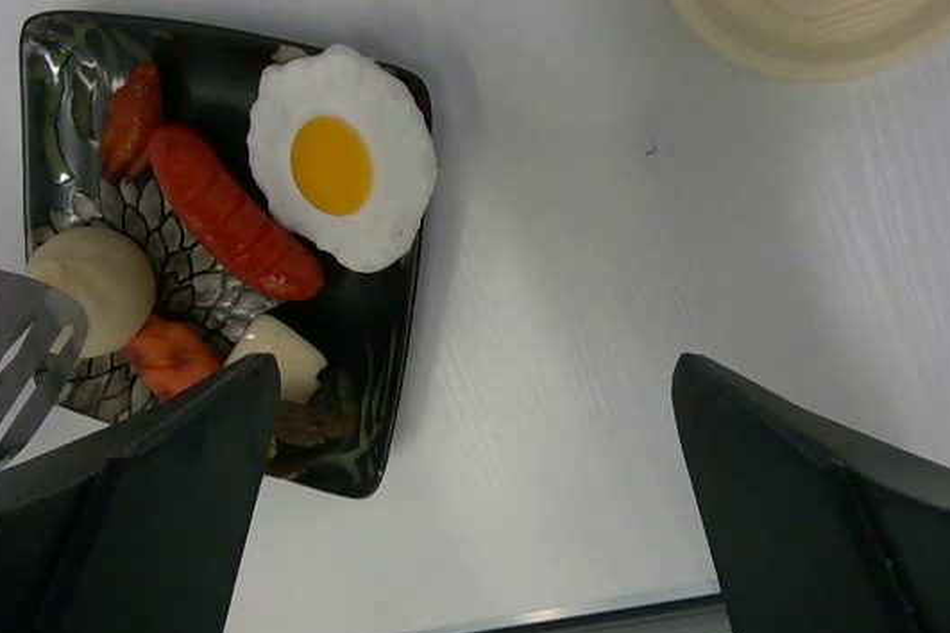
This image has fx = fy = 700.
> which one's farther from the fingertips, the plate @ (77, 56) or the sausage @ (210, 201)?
The plate.
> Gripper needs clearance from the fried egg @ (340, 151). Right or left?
Right.
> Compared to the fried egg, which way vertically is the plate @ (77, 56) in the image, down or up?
Up.
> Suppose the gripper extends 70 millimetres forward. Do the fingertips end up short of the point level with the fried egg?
Yes.
